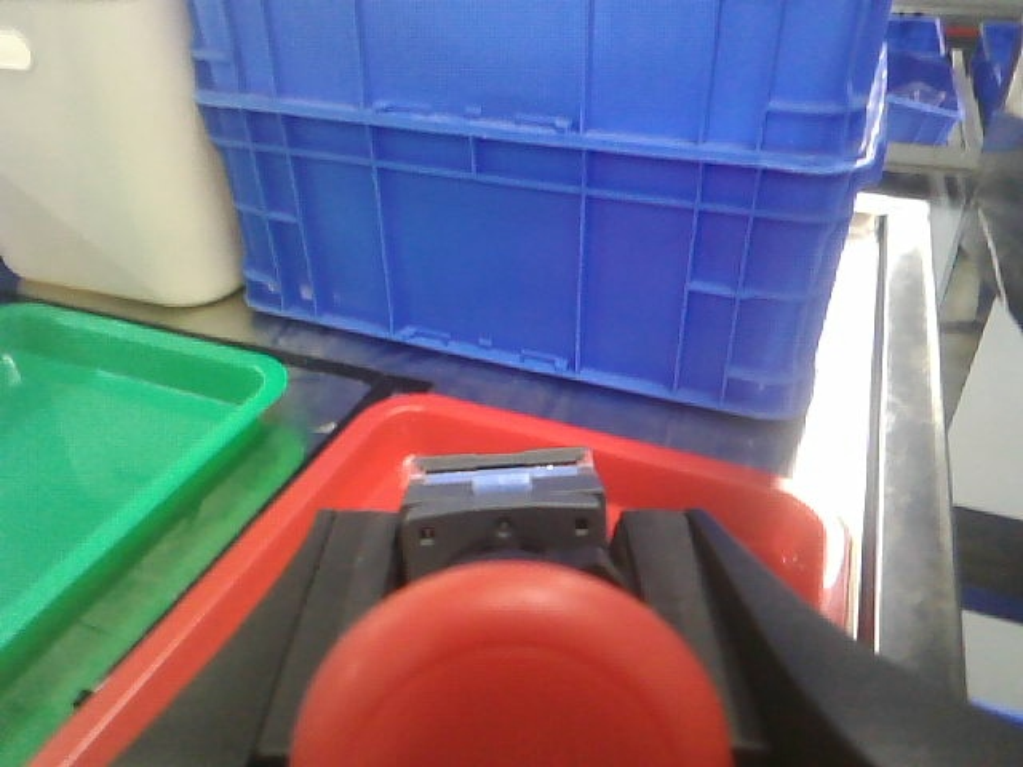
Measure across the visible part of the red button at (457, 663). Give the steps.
True size ≈ 3.6 cm
Edges: (323, 663), (699, 663)
Size in the image = 699 - 323 = 376 px
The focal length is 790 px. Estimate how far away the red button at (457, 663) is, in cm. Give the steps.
Distance = focal length · true size / size in the image = 790 · 3.6 / 376 = 7.6 cm
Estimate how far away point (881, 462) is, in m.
0.416
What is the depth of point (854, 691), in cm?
7.6
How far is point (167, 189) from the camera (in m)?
0.551
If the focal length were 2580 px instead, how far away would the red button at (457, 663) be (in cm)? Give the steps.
Distance = focal length · true size / size in the image = 2580 · 3.6 / 376 = 24.7 cm
